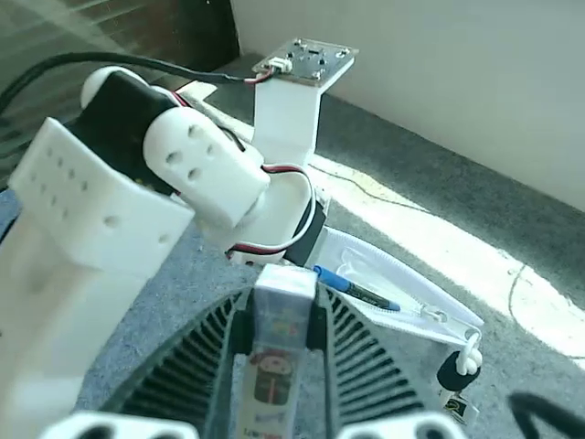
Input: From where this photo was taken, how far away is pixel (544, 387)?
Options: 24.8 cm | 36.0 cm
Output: 36.0 cm
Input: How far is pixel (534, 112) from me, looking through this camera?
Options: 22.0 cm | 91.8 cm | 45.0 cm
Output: 45.0 cm
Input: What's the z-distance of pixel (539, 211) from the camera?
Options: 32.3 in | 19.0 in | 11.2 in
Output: 19.0 in
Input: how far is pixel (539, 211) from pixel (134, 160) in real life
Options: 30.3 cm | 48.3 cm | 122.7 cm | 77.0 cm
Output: 48.3 cm
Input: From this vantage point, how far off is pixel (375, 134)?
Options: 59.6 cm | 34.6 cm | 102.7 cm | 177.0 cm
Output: 59.6 cm
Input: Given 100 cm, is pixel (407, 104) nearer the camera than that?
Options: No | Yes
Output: Yes
